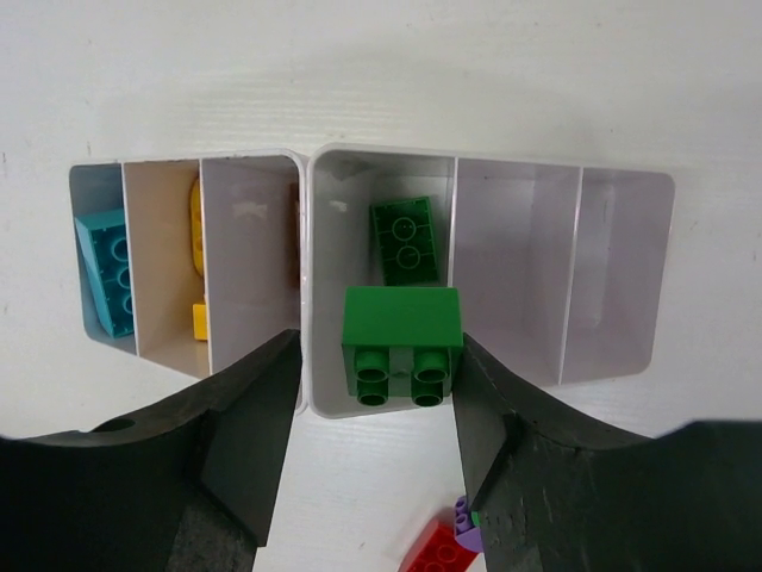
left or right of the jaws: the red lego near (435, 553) right
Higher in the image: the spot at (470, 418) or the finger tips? the finger tips
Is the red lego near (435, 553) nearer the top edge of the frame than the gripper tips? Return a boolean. false
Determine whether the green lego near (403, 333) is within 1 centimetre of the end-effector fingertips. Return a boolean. false
